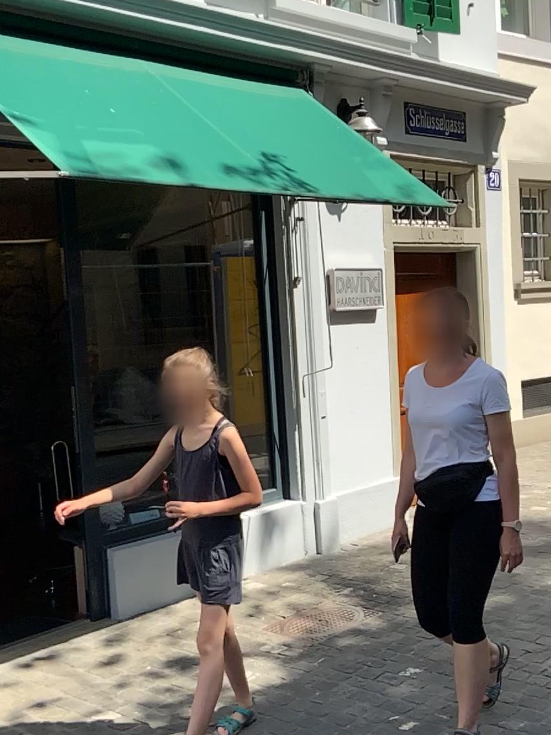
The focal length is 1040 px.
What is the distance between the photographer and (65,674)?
463 centimetres

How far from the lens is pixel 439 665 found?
440 centimetres

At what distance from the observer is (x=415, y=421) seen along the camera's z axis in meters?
3.58

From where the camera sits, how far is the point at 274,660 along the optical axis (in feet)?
14.9

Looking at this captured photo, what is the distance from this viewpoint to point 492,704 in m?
3.94

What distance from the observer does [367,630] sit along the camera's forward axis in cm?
486

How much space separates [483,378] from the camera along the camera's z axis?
361cm

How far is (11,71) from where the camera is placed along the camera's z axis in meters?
4.55

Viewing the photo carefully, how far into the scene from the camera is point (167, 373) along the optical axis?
360 cm
